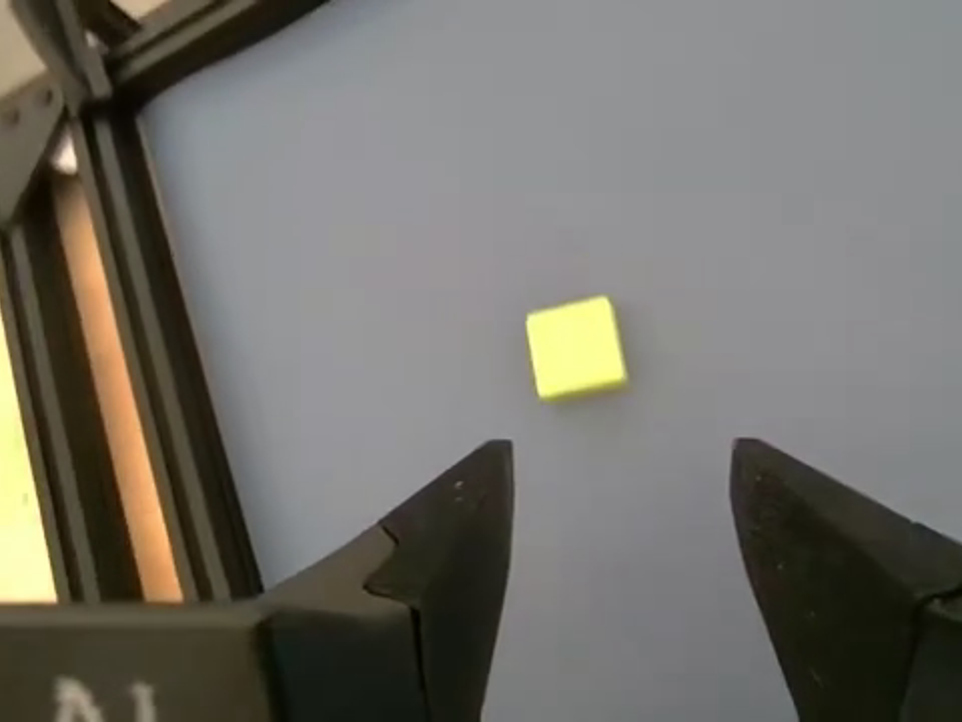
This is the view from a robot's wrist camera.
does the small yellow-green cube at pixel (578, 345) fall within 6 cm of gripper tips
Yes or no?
No
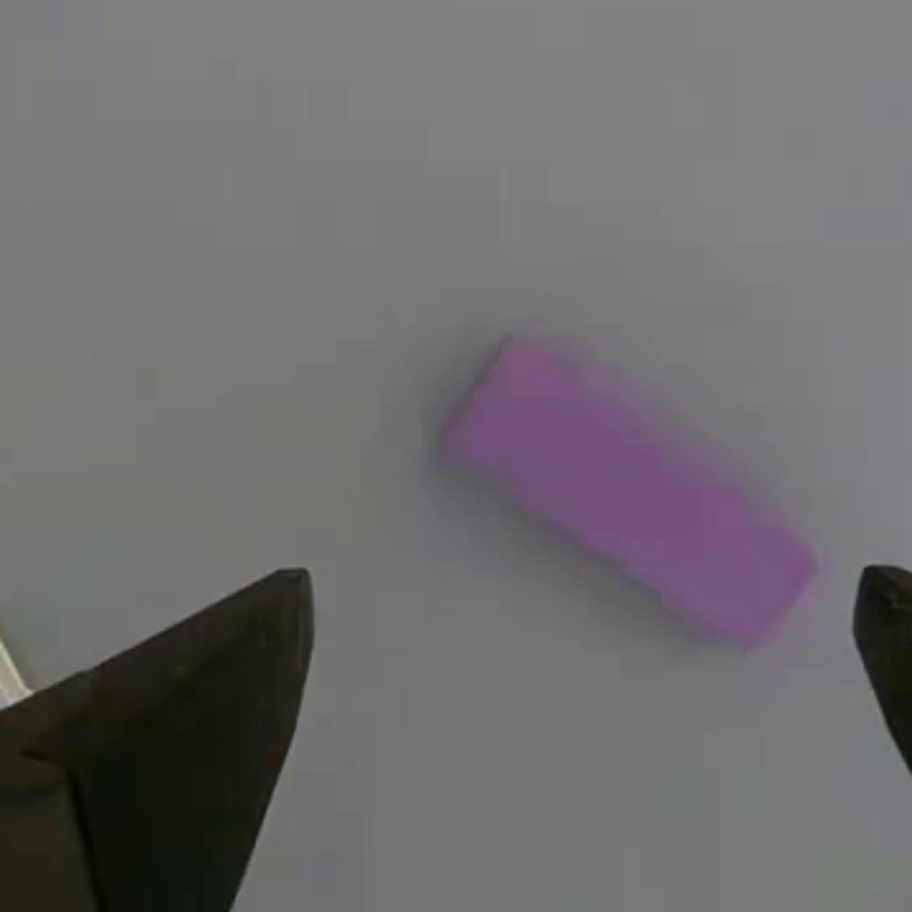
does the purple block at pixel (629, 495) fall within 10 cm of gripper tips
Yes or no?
Yes
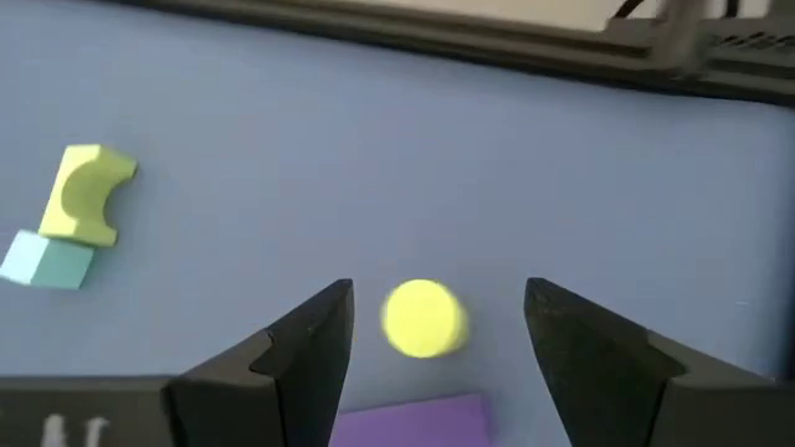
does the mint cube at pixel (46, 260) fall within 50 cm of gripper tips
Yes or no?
Yes
